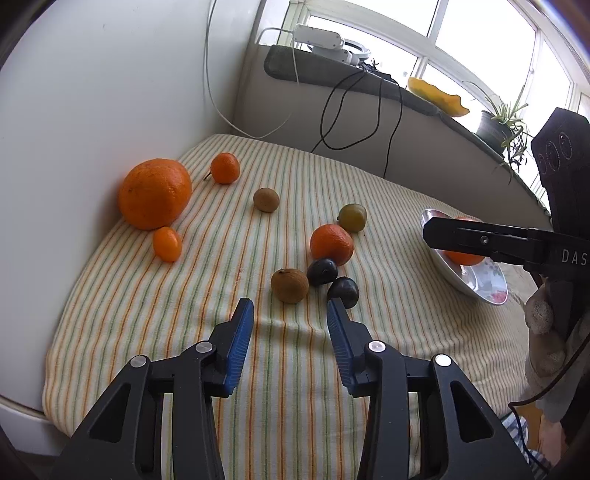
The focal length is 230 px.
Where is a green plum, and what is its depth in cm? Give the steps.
Position in the image: (352, 217)
Opposite edges: (338, 214), (366, 221)
Span in the image = √((366 - 338)² + (221 - 214)²) = 29 px
Actual span ≈ 3.2 cm
Distance from the camera = focal length × actual span / span in the image = 230 × 3.2 / 29 = 25.4 cm
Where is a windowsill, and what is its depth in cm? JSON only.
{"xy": [369, 79], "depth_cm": 37.8}
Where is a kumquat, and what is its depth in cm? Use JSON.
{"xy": [167, 244], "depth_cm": 15.4}
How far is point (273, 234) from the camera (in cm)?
21.6
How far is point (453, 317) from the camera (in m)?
0.188
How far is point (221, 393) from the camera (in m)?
0.063
